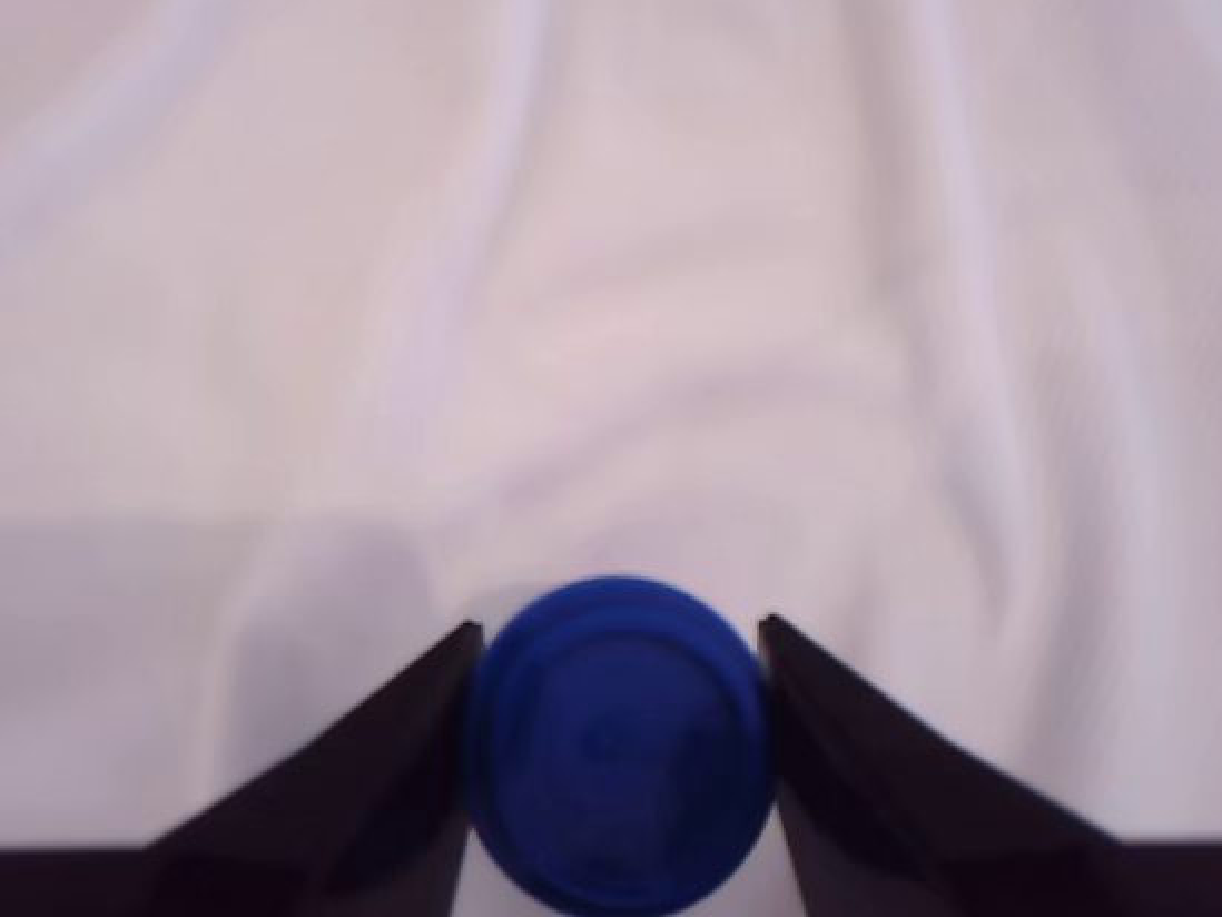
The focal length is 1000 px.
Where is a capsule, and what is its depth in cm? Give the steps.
Position in the image: (619, 746)
Opposite edges: (464, 750), (771, 750)
Size in the image = 771 - 464 = 307 px
Actual size ≈ 3.2 cm
Distance from the camera = focal length · actual size / size in the image = 1000 · 3.2 / 307 = 10.4 cm
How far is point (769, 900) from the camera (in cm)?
16.9
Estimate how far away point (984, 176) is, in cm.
19.2
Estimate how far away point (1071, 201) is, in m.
0.192
